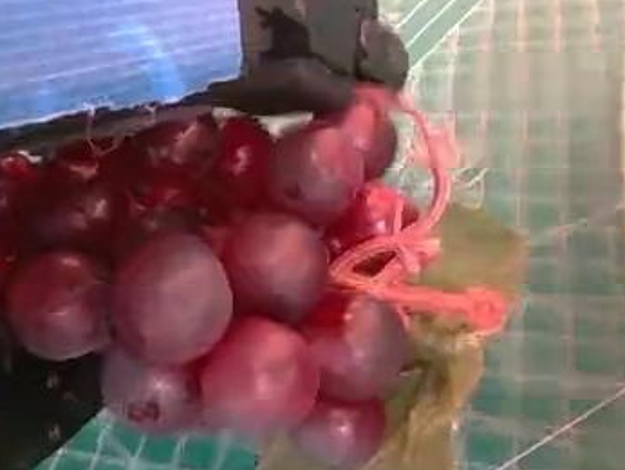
Is the camera closer to the surface at (481, 156) than to the surface at (616, 411)? Yes or no? no
How far does the surface at (134, 441) sit from the surface at (616, 411)? roughly 3.8 inches
depth from camera for the surface at (447, 22) roughly 8.8 inches
Which one is more distant from the lens: the surface at (559, 116) or the surface at (134, 441)? the surface at (559, 116)
What depth would a depth sensor at the camera report for the surface at (504, 71)? roughly 8.1 inches
Depth of the surface at (73, 333) from the viewer? roughly 3.5 inches
